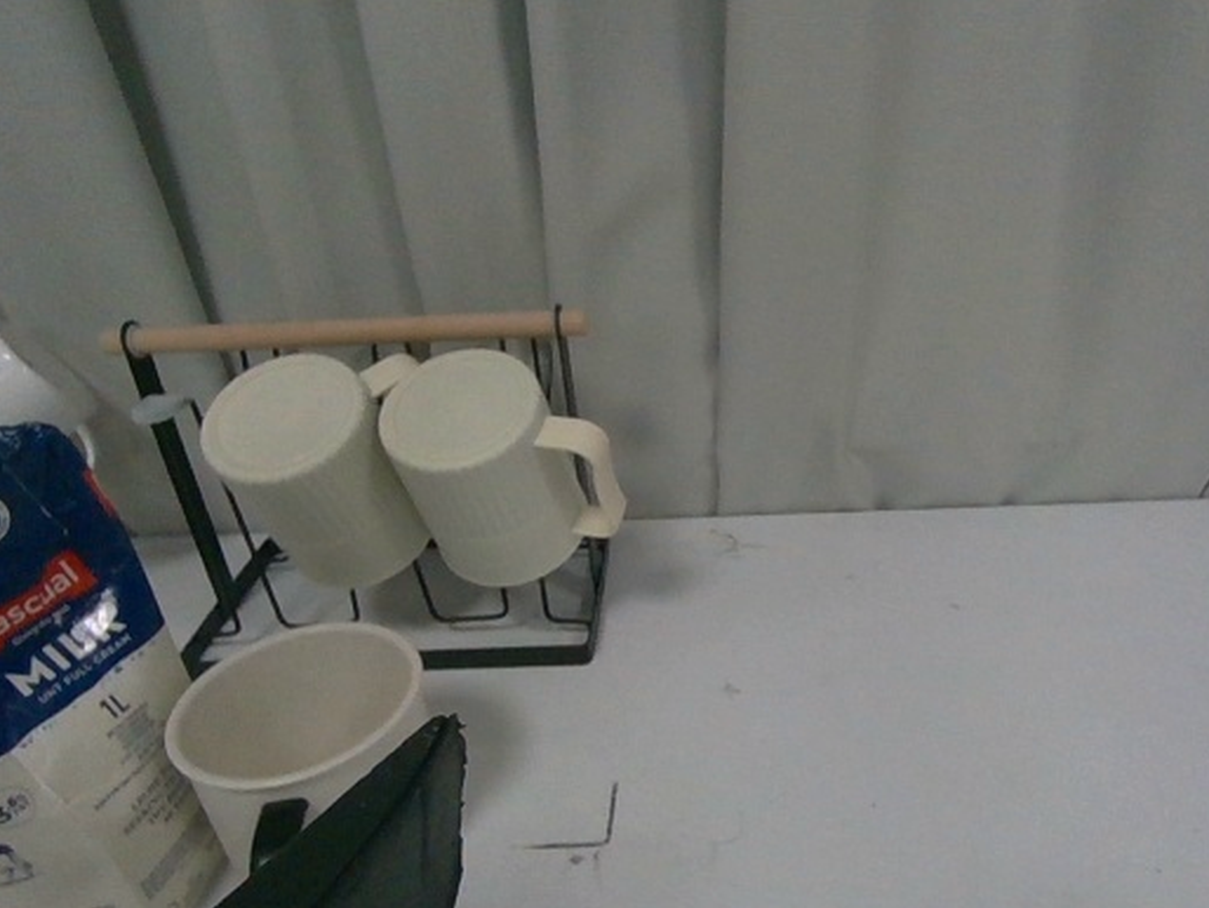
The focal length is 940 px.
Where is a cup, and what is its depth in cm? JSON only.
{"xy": [297, 713], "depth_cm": 40.7}
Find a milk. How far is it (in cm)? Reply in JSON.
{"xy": [76, 688], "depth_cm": 32.0}
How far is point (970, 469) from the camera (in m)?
0.618
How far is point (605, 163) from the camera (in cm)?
47.9
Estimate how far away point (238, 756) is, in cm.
37.9
